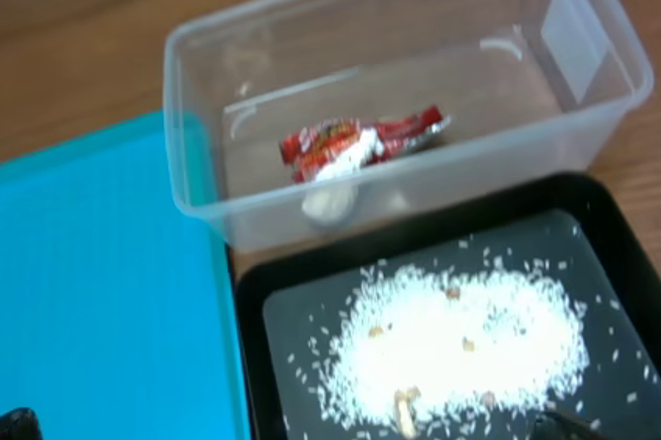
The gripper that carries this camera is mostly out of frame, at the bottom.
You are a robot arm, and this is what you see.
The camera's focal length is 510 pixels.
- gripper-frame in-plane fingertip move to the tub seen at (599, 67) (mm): 220 right, then 43 up
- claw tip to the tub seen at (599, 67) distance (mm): 377
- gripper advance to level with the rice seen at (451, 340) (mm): 234
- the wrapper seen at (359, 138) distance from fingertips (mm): 353
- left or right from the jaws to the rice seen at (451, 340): right
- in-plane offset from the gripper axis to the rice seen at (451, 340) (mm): 120 right, then 138 down
